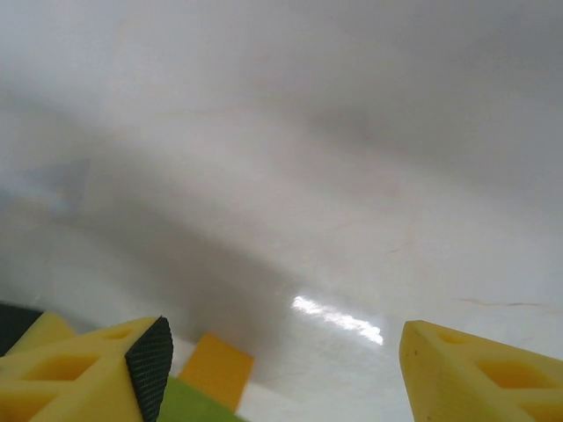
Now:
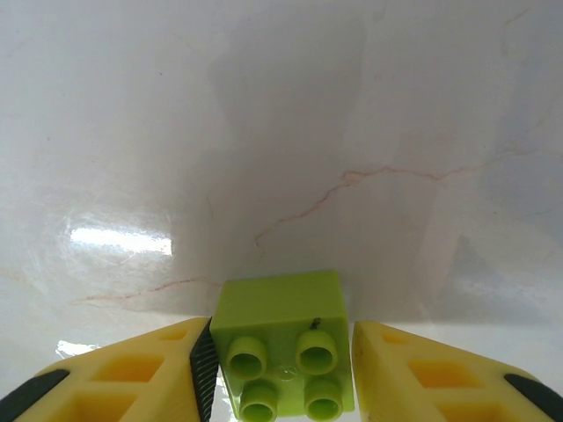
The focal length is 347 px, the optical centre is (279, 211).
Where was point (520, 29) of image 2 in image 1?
out of view
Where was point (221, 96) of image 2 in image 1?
out of view
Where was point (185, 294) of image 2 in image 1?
[525, 313]
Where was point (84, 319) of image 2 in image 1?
[451, 312]
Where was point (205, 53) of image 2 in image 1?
out of view
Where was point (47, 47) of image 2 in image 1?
[530, 169]
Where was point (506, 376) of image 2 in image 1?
on the gripper
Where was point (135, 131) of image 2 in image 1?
[552, 218]
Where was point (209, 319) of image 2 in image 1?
on the gripper
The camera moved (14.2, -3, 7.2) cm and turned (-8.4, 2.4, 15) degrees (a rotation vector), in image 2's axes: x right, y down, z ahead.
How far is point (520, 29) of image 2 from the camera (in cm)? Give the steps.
In image 1: out of view, so can't triangulate
Depth ≈ 7.1 cm
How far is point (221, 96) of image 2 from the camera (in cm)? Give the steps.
In image 1: out of view, so can't triangulate
Depth ≈ 7.8 cm
